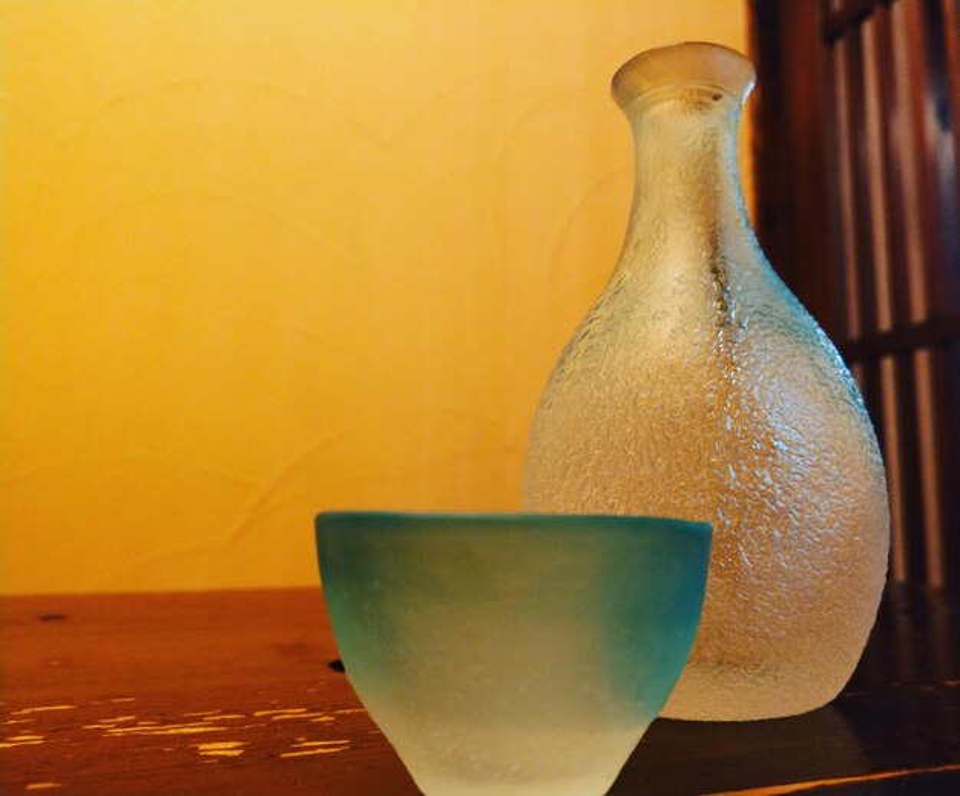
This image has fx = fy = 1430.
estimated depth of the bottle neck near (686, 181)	13.2 in.
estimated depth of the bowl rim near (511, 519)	9.2 in.
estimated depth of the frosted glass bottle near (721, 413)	12.2 in.
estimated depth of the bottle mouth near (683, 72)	12.9 in.
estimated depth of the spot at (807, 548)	12.1 in.
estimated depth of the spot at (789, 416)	12.3 in.
